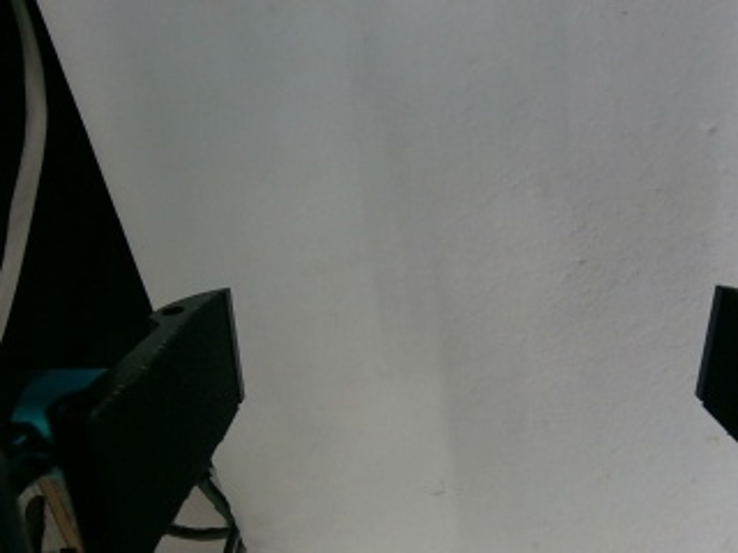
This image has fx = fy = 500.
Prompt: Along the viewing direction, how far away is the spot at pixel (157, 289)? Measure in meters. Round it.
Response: 0.21 m.

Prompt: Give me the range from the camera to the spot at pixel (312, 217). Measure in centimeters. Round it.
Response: 19 cm.

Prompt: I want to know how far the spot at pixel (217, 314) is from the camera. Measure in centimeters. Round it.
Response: 9 cm.

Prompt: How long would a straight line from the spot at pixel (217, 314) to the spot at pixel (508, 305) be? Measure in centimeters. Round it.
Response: 12 cm.

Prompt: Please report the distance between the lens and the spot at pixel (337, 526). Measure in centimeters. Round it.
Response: 24 cm.

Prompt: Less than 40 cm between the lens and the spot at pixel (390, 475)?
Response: Yes.

